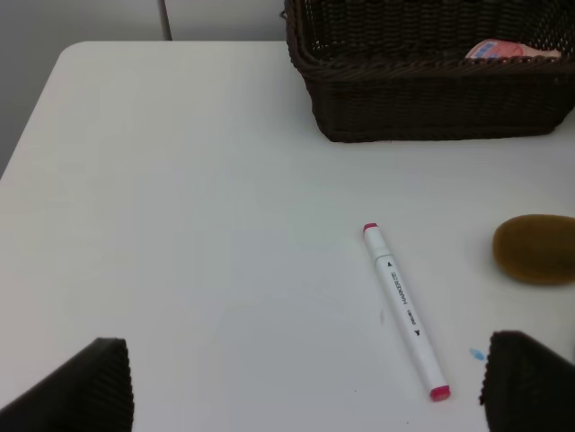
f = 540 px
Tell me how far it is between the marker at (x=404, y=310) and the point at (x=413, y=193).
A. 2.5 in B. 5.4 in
B.
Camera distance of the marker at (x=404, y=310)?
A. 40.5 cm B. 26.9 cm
A.
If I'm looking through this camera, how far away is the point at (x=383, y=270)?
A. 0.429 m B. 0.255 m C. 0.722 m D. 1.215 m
A.
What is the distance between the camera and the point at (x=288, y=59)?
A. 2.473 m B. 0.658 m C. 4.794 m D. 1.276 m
B.
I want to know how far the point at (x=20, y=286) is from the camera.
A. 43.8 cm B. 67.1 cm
A.
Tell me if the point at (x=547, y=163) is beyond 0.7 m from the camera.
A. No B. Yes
A.
